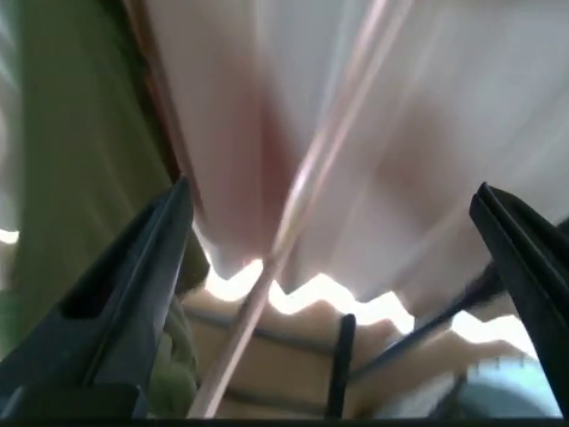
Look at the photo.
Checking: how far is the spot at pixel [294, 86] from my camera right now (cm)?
50.8 cm
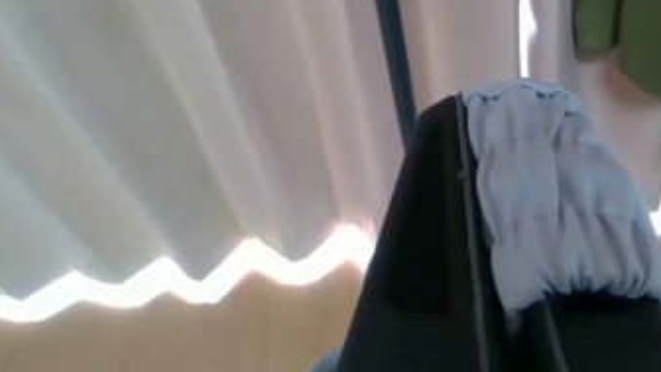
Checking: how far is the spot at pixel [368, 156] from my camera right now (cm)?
102.5 cm
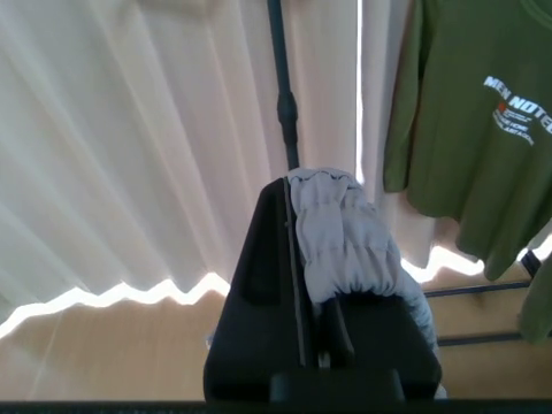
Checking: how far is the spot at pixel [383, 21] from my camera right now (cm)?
67.7 cm
